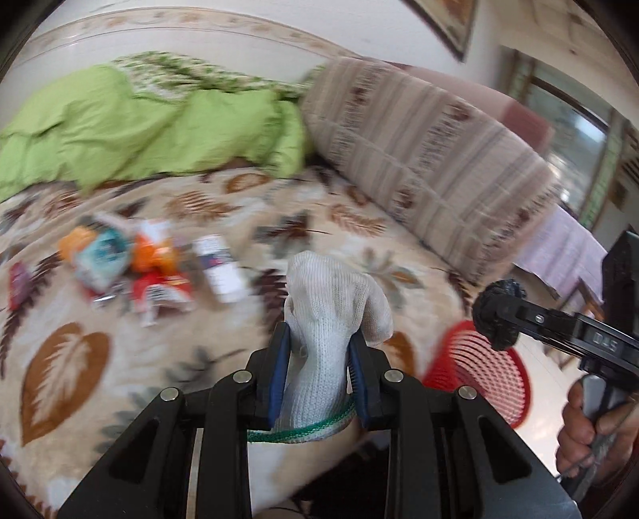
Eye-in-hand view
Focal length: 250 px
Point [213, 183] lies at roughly 54 cm from the camera.
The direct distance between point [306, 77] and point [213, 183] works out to 81 cm.
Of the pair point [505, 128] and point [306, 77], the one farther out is point [306, 77].
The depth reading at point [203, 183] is 52 cm.
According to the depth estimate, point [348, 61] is 53 cm from the camera.
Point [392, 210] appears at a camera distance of 61 cm.
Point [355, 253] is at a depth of 44 cm.
